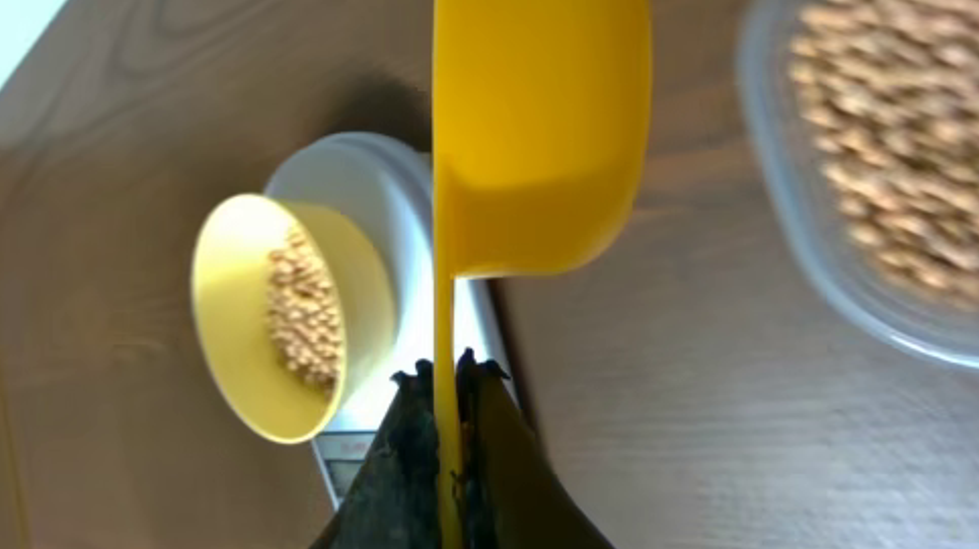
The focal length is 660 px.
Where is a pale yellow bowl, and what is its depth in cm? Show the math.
Pixel: (282, 406)
Edge pixels: (293, 203), (293, 442)
Apparent size = 442 - 203 = 239 px
Physical size ~ 11.5 cm
Distance from the camera = focal length * physical size / apparent size = 660 * 11.5 / 239 = 31.8 cm
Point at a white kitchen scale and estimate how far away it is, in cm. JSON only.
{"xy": [359, 173], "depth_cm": 32.3}
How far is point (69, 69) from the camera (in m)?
0.65
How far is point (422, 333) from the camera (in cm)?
31.0
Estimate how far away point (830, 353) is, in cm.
23.0
